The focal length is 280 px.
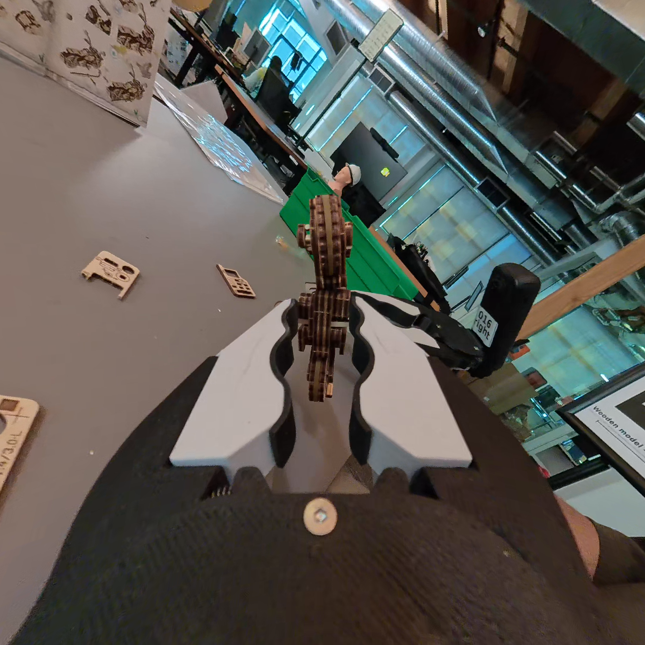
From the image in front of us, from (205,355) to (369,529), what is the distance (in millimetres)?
163

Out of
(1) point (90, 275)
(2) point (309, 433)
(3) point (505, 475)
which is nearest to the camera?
(3) point (505, 475)

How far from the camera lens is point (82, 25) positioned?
26.3 centimetres

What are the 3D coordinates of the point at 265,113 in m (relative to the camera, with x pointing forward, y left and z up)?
(2.799, 0.558, 2.055)

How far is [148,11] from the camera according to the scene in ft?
0.966

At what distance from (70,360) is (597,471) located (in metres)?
0.877

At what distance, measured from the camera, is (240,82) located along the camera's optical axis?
358.2cm

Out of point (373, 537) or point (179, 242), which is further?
point (179, 242)

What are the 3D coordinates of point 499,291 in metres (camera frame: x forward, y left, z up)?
(0.267, -0.171, 0.029)

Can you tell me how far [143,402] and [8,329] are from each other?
0.194 feet

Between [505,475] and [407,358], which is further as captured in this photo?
[407,358]

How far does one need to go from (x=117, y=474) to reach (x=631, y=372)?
909mm

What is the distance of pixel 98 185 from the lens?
0.217 m

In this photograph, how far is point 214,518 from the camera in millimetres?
50

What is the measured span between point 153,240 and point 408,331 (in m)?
0.232

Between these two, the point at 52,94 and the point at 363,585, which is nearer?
the point at 363,585

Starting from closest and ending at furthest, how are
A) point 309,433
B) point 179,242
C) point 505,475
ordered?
point 505,475 → point 309,433 → point 179,242

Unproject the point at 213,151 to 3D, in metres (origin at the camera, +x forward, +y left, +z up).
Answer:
(0.502, 0.192, 0.301)

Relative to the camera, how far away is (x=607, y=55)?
1.905m

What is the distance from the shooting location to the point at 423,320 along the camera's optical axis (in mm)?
309

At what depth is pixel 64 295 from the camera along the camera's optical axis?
14.3cm

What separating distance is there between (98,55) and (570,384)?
21.740 feet

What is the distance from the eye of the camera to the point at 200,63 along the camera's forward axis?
3.901m
